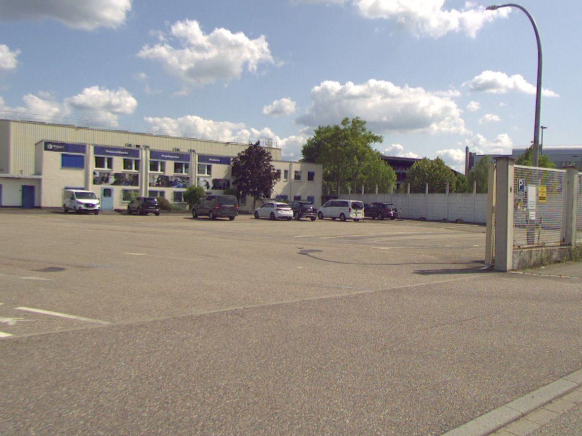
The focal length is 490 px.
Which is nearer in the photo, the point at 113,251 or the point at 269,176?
the point at 113,251

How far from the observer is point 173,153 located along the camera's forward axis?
5267 centimetres

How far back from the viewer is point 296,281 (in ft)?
29.6

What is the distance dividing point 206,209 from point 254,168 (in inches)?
690

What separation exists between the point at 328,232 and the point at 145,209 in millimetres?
22915

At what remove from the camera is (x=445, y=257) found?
13208 mm

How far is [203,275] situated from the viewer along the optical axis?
9720 mm

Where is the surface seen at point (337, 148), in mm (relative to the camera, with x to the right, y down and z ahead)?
(5640, -8037, 58024)

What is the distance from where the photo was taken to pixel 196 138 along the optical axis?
230 feet

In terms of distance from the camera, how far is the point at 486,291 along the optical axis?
8.18 meters

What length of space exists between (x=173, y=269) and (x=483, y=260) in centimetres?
786

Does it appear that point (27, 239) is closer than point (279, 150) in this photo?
Yes

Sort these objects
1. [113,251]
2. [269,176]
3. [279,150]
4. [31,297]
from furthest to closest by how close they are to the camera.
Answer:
[279,150] > [269,176] > [113,251] > [31,297]

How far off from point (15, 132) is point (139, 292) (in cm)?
5719

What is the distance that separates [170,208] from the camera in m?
49.9

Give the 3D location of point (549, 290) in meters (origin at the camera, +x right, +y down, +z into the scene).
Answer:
(4.59, 1.24, 8.46)

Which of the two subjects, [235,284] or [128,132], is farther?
[128,132]

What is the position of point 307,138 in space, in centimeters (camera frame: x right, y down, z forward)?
(227, -1005, 6416)

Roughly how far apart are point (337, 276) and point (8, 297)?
18.0ft

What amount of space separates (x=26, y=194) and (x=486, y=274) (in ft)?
151

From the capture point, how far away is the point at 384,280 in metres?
9.13

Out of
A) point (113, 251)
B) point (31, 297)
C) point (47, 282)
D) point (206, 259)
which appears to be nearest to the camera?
point (31, 297)

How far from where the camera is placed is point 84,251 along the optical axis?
13.7 metres
